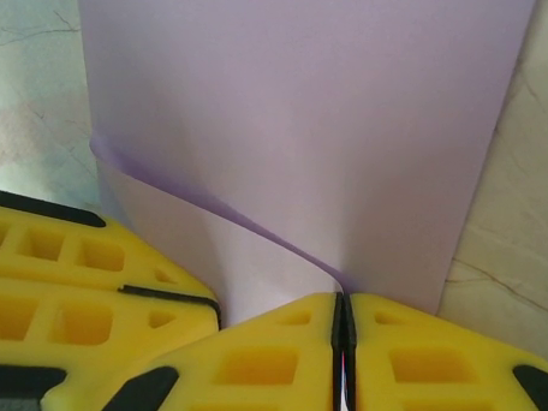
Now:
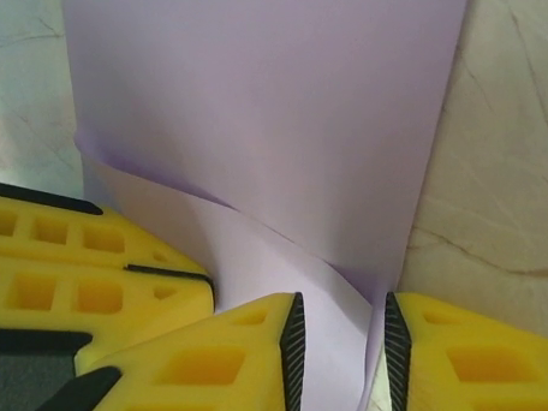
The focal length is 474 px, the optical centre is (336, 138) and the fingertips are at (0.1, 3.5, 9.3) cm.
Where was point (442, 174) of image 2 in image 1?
[491, 203]
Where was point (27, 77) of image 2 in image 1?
[42, 73]
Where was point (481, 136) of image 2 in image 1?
[540, 163]
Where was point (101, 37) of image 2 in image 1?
[117, 34]
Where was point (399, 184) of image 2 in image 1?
[439, 210]
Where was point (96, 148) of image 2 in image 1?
[112, 154]
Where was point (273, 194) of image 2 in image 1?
[296, 213]
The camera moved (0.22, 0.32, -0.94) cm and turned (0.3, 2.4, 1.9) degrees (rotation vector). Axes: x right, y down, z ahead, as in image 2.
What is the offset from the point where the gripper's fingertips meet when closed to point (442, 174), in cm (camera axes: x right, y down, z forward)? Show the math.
Match in image 1: (491, 203)
Lens distortion: small
With the camera's turn undone = (491, 203) rotated by (-0.3, -2.4, -1.9) degrees = (471, 200)
Shift in x = 471 - 442 = 29 px
Pixels from centre = 471 - 336 = 135 px
Depth = (focal length * move right - pixels from centre * move ahead) / shift = (474 * 0.22 - 135 * (-0.94)) / 29 = (104.28 - (-126.9)) / 29 = 231.18 / 29 = 8.0 cm
Right of the camera = (x - centre x) * depth / focal length = (442 - 336) * 8.0 / 474 = 1.8 cm
Down from the camera = (y - centre y) * depth / focal length = (174 - 138) * 8.0 / 474 = 0.6 cm
From the fingertips = (right, down, depth) - fingertips = (1.8, 0.6, 8.0) - (0.1, 3.5, 9.3) = (1.7, -2.9, -1.3) cm
Between the fingers? no
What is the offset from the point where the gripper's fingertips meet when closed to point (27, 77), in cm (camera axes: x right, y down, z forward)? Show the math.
Match in image 1: (42, 73)
Lens distortion: small
With the camera's turn undone = (42, 73) rotated by (-0.3, -2.4, -1.9) degrees = (12, 84)
Shift in x = 12 - 27 = -15 px
Pixels from centre = 12 - 336 = -324 px
Depth = (focal length * move right - pixels from centre * move ahead) / shift = (474 * 0.22 - (-324) * (-0.94)) / (-15) = (104.28 - 304.56) / (-15) = -200.28 / (-15) = 13.4 cm
Right of the camera: about -8.9 cm
Down from the camera: about -1.8 cm
From the fingertips = (right, down, depth) - fingertips = (-8.9, -1.8, 13.4) - (0.1, 3.5, 9.3) = (-9.0, -5.3, 4.1) cm
Between the fingers? no
